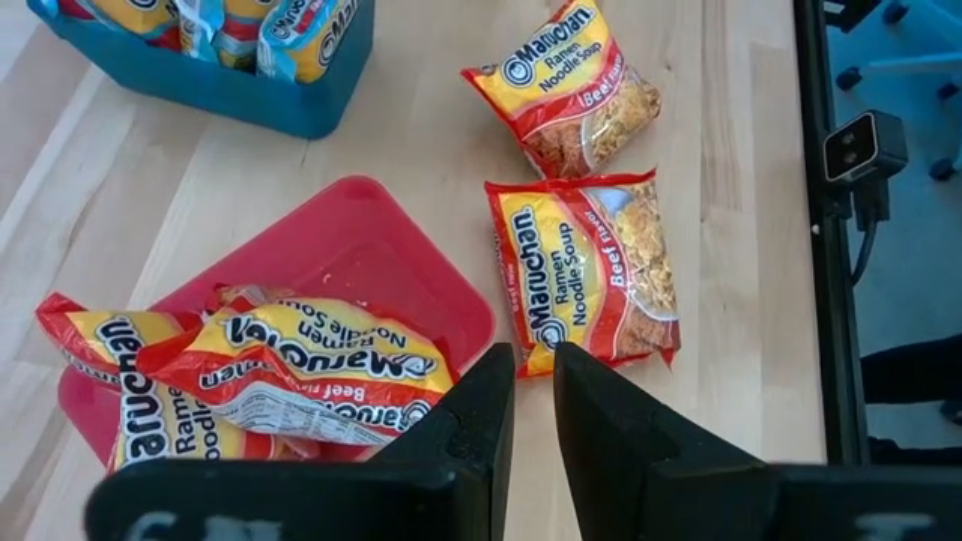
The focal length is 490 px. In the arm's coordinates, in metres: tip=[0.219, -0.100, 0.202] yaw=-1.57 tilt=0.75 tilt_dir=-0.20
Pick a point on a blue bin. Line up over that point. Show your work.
Blue bin: at (301, 104)
Where the gripper would land: (443, 433)
Gap right in the picture: about -0.102 m
Gap up in the picture: about 0.193 m
Picture right, in the arm's axes = (cos(yaw), sin(yaw)) = (cos(-1.57), sin(-1.57)) = (0.001, -1.000)
Picture up, in the arm's axes = (-sin(yaw), cos(yaw)) = (1.000, 0.001)
Move = gap right * picture right + gap up * picture up = -0.102 * (0.001, -1.000) + 0.193 * (1.000, 0.001) = (0.193, 0.102) m
Goal = tip + move = (0.219, -0.100) + (0.193, 0.102) = (0.412, 0.002) m
Length of the move = sqrt(0.193^2 + 0.102^2) = 0.218 m
Lined up to begin with (within 0.02 m)? 0.218 >= 0.02, so no
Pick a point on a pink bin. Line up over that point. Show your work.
Pink bin: at (376, 247)
Where the gripper would land: (443, 433)
Gap right in the picture: about -0.050 m
Gap up in the picture: about 0.121 m
Picture right, in the arm's axes = (cos(yaw), sin(yaw)) = (cos(-1.57), sin(-1.57)) = (0.001, -1.000)
Picture up, in the arm's axes = (-sin(yaw), cos(yaw)) = (1.000, 0.001)
Move = gap right * picture right + gap up * picture up = -0.050 * (0.001, -1.000) + 0.121 * (1.000, 0.001) = (0.121, 0.050) m
Goal = tip + move = (0.219, -0.100) + (0.121, 0.050) = (0.340, -0.050) m
Length of the move = sqrt(0.121^2 + 0.050^2) = 0.131 m
Lined up to begin with (within 0.02 m)? 0.131 >= 0.02, so no
